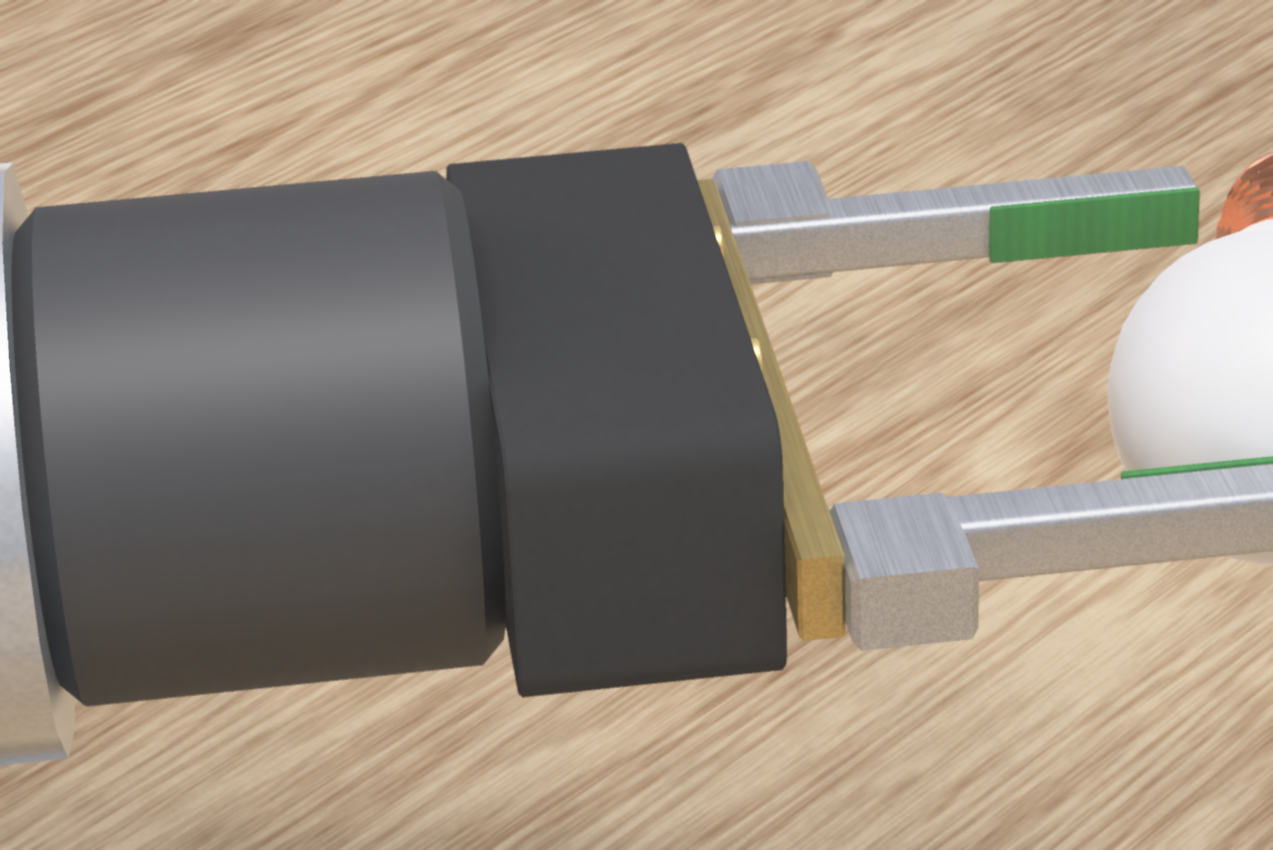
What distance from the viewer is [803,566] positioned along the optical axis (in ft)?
1.461

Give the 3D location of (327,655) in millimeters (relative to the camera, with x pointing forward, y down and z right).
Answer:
(473, 30, -41)

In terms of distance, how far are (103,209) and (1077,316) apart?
14.47 inches

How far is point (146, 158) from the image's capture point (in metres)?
0.844

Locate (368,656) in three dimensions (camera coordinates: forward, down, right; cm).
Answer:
(47.6, 3.1, -3.5)

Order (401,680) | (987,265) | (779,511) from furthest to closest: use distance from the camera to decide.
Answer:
1. (987,265)
2. (401,680)
3. (779,511)

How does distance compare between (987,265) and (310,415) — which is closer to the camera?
(310,415)

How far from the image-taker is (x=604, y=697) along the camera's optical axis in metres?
0.688

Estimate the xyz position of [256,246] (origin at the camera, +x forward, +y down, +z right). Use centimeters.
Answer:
(46.7, -2.3, -4.9)

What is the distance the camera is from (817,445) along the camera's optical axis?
2.489 feet

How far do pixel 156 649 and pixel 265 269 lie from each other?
0.051 metres

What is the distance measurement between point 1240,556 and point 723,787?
20.2 centimetres

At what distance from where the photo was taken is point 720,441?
1.471 feet

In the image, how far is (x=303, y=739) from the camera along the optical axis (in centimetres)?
67.5

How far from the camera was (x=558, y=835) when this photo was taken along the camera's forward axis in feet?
2.151

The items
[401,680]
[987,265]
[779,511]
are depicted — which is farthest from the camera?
[987,265]

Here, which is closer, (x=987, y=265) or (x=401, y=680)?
(x=401, y=680)

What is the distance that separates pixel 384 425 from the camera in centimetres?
45.7

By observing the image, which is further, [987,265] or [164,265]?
[987,265]

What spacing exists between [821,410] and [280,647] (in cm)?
31.3

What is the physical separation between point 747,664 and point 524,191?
0.084 meters

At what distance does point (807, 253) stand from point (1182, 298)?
2.90 inches

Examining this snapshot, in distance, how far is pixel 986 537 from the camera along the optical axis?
454 millimetres
